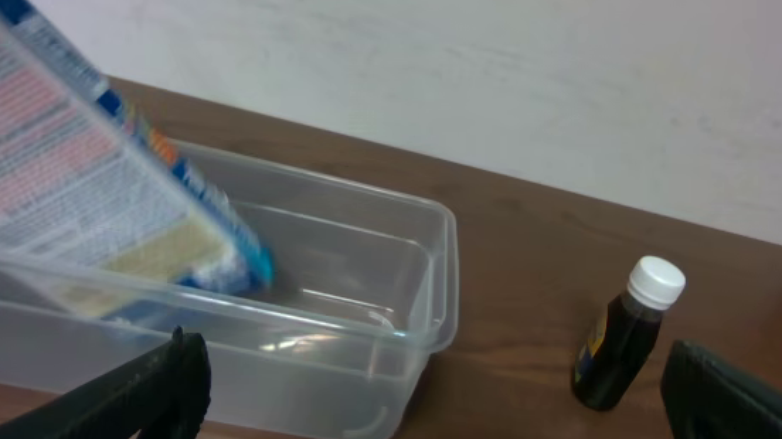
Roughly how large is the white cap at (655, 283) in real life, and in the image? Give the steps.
Real span ≈ 3.0 cm
Opposite edges: (645, 305), (666, 262)
Span in pixels = sqrt((666 - 645)^2 + (305 - 262)^2) = 48 px
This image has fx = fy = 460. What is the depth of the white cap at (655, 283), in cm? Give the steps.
Depth = focal length * real span / span in pixels = 460 * 3.0 / 48 = 28.8 cm
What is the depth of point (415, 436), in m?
0.272
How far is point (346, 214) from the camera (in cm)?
30.9
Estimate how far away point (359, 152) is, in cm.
57.5
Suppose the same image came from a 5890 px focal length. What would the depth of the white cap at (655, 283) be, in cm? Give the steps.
Depth = focal length * real span / span in pixels = 5890 * 3.0 / 48 = 368.1 cm
